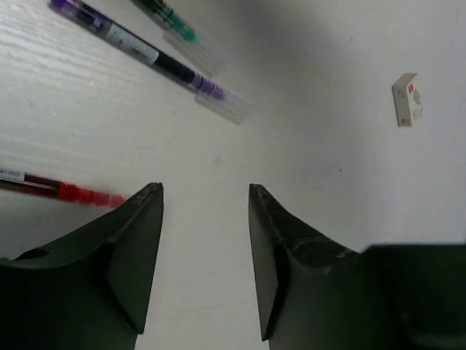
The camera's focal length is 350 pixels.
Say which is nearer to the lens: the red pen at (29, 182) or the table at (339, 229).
The red pen

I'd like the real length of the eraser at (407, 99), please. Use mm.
61 mm

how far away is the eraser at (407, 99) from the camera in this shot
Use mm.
387 mm

